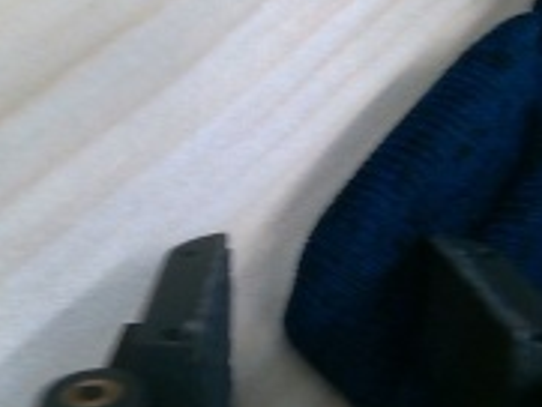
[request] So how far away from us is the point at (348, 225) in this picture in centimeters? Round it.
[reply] 10 centimeters
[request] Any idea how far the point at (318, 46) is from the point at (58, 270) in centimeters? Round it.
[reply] 7 centimeters
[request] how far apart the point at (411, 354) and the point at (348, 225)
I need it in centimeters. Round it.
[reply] 2 centimeters
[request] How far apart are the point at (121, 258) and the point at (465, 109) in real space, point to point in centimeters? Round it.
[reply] 6 centimeters
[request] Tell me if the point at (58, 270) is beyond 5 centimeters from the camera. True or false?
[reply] true
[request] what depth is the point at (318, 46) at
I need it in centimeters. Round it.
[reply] 14 centimeters
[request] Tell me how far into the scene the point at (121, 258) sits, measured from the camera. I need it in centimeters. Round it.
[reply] 12 centimeters
